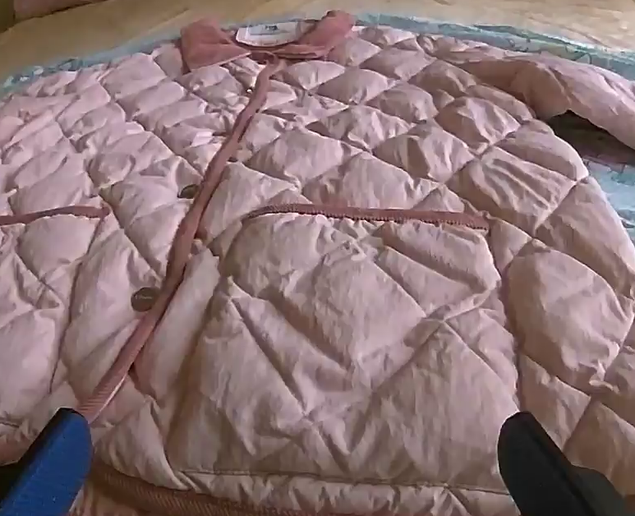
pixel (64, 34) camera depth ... 1077mm.
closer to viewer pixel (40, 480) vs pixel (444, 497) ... Pixel (40, 480).
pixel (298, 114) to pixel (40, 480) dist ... 384mm.
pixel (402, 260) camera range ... 252mm.
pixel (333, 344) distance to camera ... 213mm.
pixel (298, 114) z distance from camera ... 424mm.
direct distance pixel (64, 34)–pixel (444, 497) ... 1315mm.
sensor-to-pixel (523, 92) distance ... 416mm.
